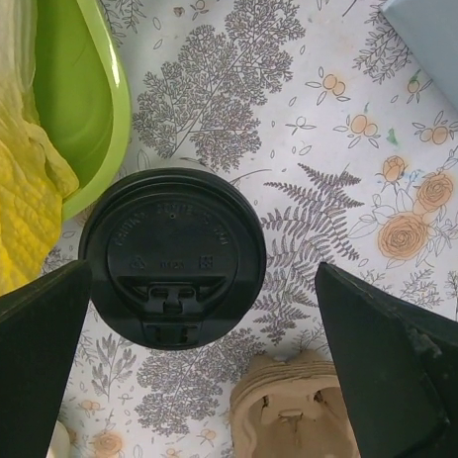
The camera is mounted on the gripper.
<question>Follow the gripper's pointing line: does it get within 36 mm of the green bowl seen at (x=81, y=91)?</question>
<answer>no</answer>
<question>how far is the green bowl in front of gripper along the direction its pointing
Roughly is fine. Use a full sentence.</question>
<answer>The along-axis distance from the fingertips to the green bowl works out to 148 mm.</answer>
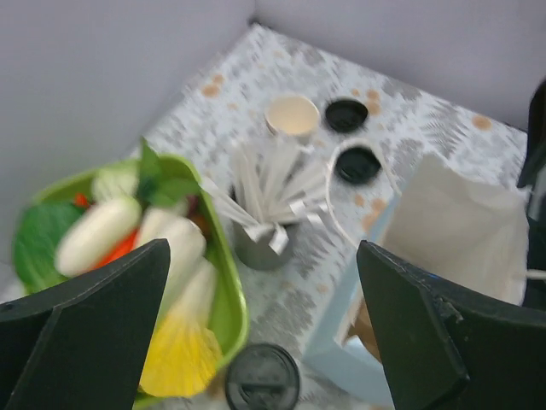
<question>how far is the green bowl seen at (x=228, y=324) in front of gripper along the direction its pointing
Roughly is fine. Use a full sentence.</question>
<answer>The along-axis distance from the fingertips to the green bowl works out to 110 mm.</answer>
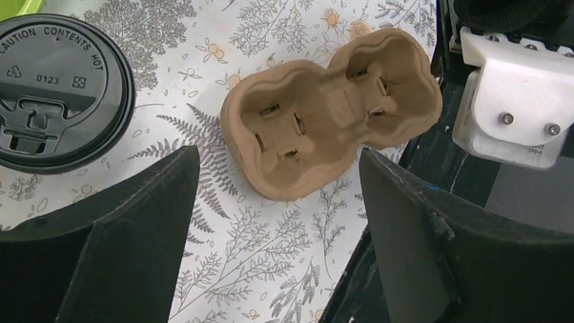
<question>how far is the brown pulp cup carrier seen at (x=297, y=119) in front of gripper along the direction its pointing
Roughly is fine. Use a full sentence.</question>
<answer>The along-axis distance from the fingertips to the brown pulp cup carrier works out to 136 mm.</answer>
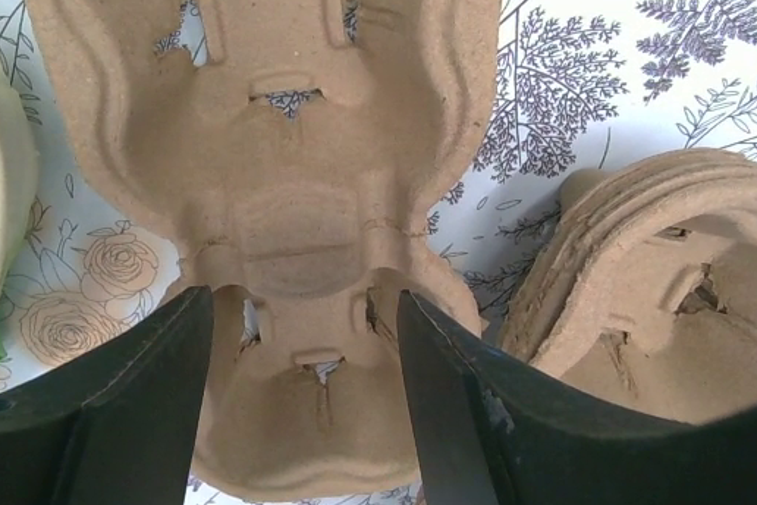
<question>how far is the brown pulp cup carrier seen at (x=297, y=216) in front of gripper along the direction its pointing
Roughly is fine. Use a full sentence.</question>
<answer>The along-axis distance from the fingertips to the brown pulp cup carrier seen at (x=297, y=216) works out to 18 mm.</answer>
